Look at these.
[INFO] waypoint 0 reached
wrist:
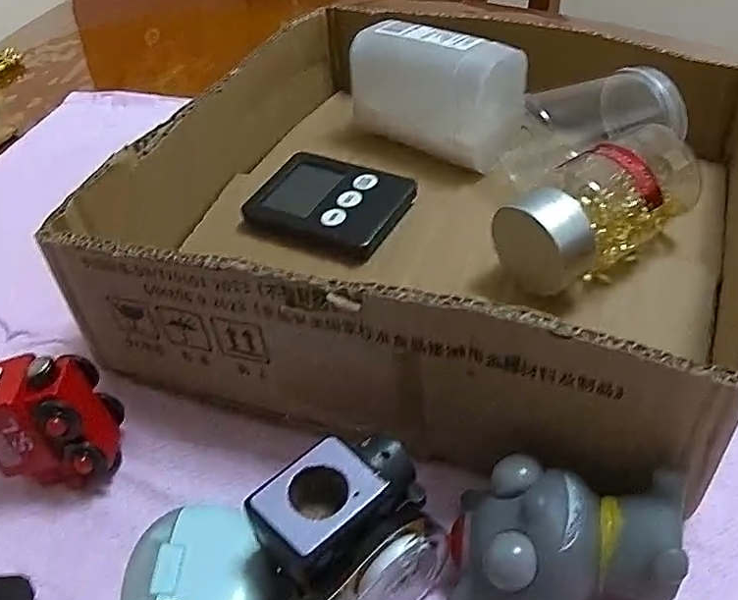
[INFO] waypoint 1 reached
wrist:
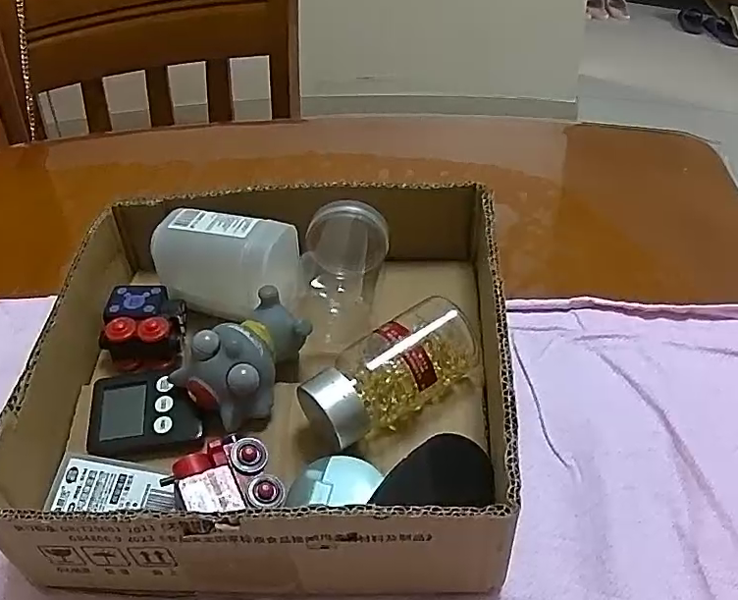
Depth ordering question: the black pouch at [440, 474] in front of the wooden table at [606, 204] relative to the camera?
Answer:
yes
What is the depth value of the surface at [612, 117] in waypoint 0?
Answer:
0.331 m
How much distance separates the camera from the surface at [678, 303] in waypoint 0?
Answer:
0.282 m
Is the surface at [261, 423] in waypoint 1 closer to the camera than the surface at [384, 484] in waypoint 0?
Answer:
no
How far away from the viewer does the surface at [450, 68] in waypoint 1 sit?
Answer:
2.170 m
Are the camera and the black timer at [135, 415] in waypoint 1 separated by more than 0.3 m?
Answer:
yes
